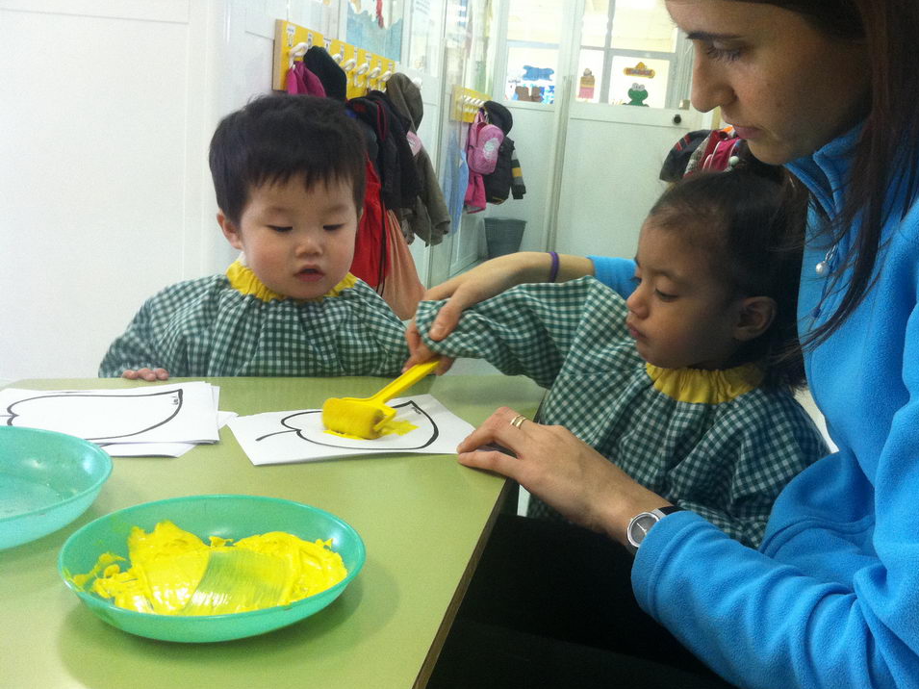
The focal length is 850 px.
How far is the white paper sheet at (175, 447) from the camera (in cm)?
83.2
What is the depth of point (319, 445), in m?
0.928
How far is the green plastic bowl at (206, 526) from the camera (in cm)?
61.8
